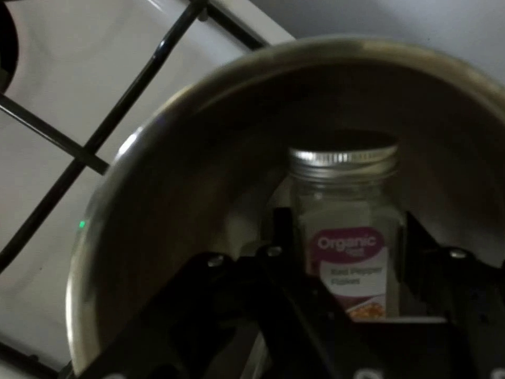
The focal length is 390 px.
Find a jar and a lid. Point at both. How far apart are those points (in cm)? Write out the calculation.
Jar: pixel (350, 216), depth ≈ 13.6 cm
Lid: pixel (338, 154), depth ≈ 13.0 cm
Offset in the image plane ≈ 2.2 cm
Depth offset = 13.6 - 13.0 = 0.6 cm
Total distance = √(offset in the image plane² + depth offset²) = √(2.2² + 0.6²) = 2.3 cm
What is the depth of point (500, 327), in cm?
8.4
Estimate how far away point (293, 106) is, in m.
0.142
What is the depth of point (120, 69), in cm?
23.8
